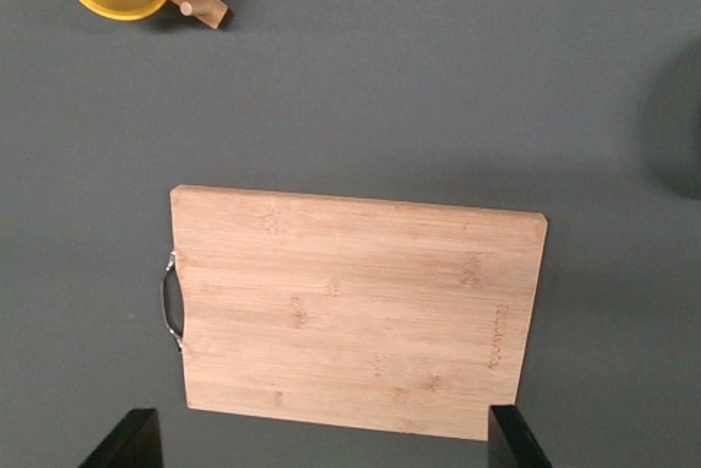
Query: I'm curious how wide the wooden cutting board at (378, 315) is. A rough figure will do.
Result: 32 centimeters.
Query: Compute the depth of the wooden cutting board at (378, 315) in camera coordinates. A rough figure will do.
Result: 52 centimeters.
